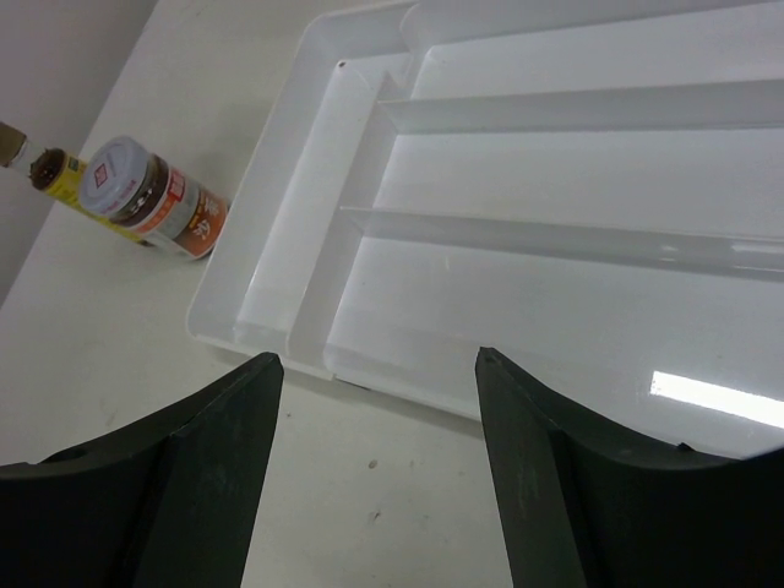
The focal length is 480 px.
The distance from the fingertips to the short red-labelled jar at x=131, y=189 is 276 mm.
The z-distance from the camera to the tiny brown yellow-labelled bottle at x=55, y=172 is 365 mm.
